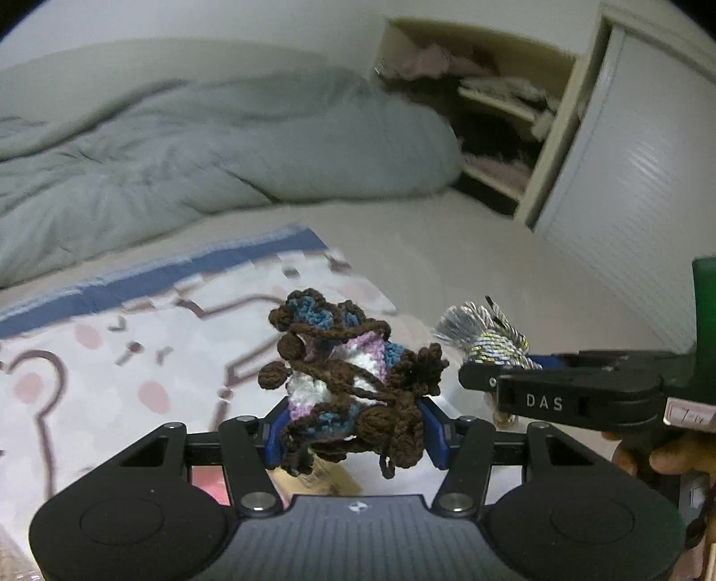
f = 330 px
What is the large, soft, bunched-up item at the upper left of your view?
A grey-green duvet
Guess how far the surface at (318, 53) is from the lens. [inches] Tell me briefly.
It's roughly 36.3 inches from the lens.
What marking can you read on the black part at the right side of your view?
The letters "DAS"
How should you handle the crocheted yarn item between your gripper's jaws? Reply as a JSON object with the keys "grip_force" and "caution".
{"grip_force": "gentle but secure", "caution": "It is soft and has loops that could snag, so avoid pulling on the yarn and open the jaws fully to release it."}
